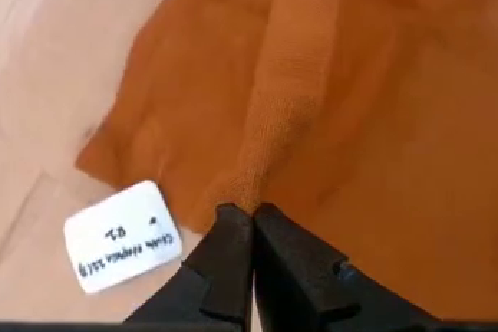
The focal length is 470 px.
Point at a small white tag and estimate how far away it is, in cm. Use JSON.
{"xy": [124, 242], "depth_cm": 20.0}
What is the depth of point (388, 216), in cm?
17.7
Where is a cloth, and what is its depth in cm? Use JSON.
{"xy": [392, 78], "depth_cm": 18.5}
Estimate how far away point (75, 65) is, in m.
0.222
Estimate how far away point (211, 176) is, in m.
0.194
